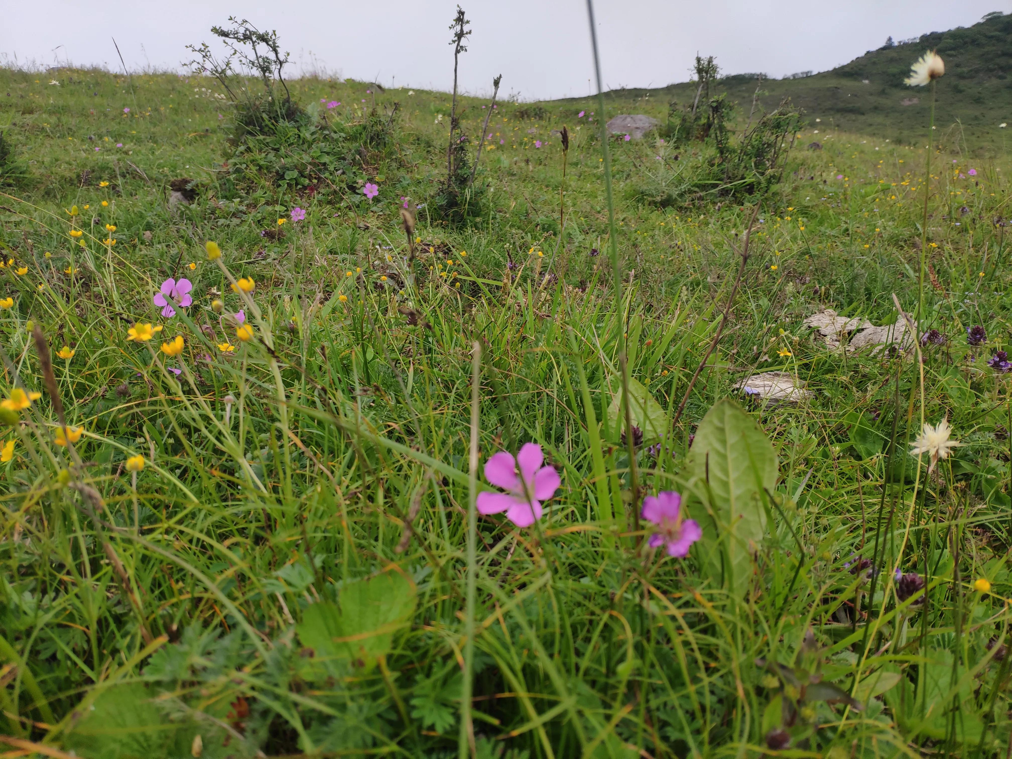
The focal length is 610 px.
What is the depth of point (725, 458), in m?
0.348
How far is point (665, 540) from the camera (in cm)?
27.5
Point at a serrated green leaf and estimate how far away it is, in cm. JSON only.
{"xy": [733, 490], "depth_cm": 34.7}
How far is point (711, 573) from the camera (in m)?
0.333
